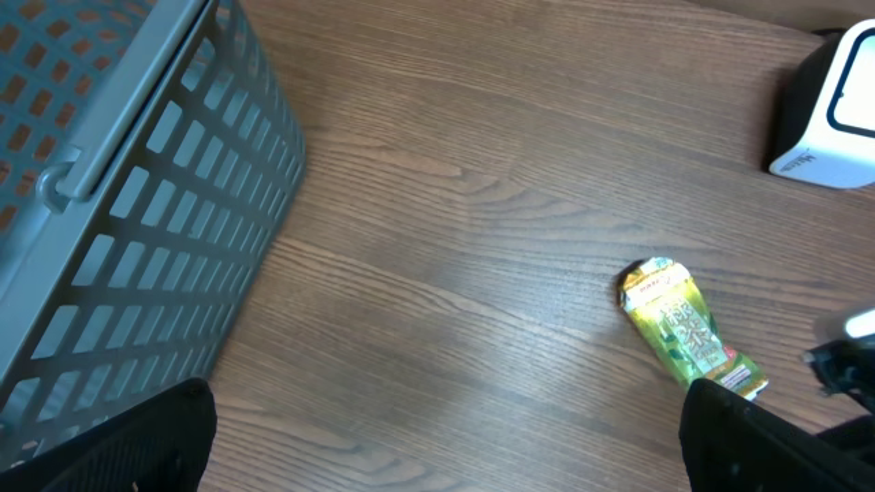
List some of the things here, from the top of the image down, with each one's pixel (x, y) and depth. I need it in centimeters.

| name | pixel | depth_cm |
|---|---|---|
| black plastic part | [799, 100] | 41.3 |
| white and black device | [826, 131] | 38.1 |
| gray plastic basket | [152, 153] | 21.7 |
| green snack packet | [661, 297] | 39.2 |

